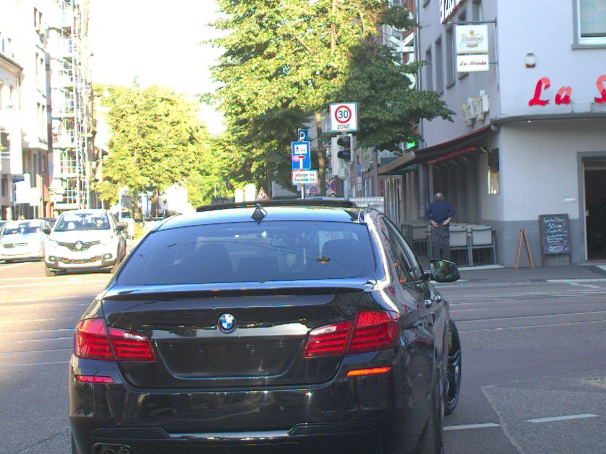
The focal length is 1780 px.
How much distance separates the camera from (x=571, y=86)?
38.9m

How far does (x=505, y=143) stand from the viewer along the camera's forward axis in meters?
41.3

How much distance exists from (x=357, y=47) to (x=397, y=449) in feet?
114

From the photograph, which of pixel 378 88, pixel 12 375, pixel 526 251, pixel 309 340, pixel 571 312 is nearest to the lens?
pixel 309 340

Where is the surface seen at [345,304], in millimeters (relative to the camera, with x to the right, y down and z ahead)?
(196, 352, 8136)

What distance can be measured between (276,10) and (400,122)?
3921mm

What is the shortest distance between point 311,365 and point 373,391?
31 cm

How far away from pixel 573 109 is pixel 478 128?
28.0ft

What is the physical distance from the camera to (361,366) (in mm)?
8050

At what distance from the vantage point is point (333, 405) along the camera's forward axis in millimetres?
8051

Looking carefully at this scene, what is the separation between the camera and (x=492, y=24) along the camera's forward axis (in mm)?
39120

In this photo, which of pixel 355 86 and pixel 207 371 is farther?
pixel 355 86

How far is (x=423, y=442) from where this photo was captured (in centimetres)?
787

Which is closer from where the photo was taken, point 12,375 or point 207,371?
point 207,371

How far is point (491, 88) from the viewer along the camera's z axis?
144 ft

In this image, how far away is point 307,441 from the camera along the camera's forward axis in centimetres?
795

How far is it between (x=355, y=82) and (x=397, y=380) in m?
33.7

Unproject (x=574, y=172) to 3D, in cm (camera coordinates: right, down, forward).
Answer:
(592, -118, 3896)

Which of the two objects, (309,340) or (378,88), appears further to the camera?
(378,88)

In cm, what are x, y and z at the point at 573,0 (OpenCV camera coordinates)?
(590, -492, 3897)

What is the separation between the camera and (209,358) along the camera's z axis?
8.15m

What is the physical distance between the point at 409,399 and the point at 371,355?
262 mm

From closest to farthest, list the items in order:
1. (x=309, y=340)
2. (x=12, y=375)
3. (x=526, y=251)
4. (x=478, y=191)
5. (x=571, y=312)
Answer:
1. (x=309, y=340)
2. (x=12, y=375)
3. (x=571, y=312)
4. (x=526, y=251)
5. (x=478, y=191)
